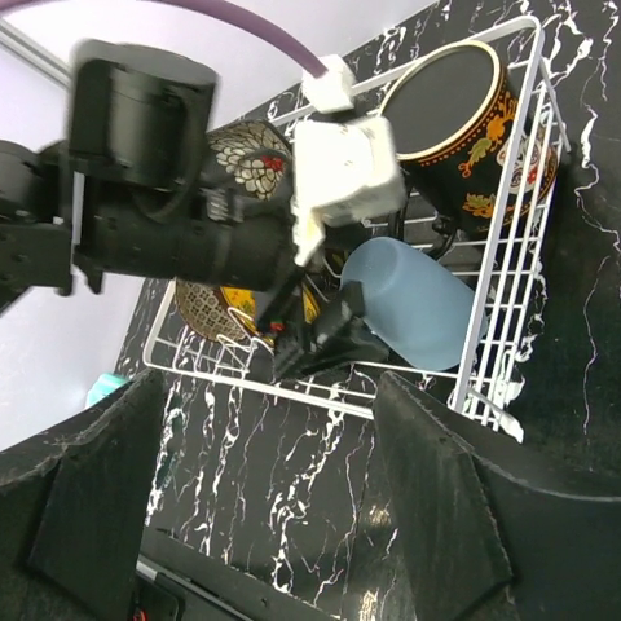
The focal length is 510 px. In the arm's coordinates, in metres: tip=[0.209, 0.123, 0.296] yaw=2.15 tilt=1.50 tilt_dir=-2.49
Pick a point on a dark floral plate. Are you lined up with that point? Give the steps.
Dark floral plate: at (246, 155)
Going straight down, the gripper lands at: (599, 526)
Gap right in the image ≈ -0.144 m
Gap up in the image ≈ 0.337 m
Image right, in the arm's axes = (cos(yaw), sin(yaw)) = (cos(2.15), sin(2.15)) = (-0.547, 0.837)
Image up, in the arm's axes = (-sin(yaw), cos(yaw)) = (-0.837, -0.547)
Move = gap right * image right + gap up * image up = -0.144 * (-0.547, 0.837) + 0.337 * (-0.837, -0.547) = (-0.203, -0.305) m
Target = tip + move = (0.209, 0.123) + (-0.203, -0.305) = (0.006, -0.182) m
Distance to move = sqrt((-0.203)^2 + (-0.305)^2) = 0.366 m
Lined up (within 0.02 m)? 0.366 >= 0.02, so no
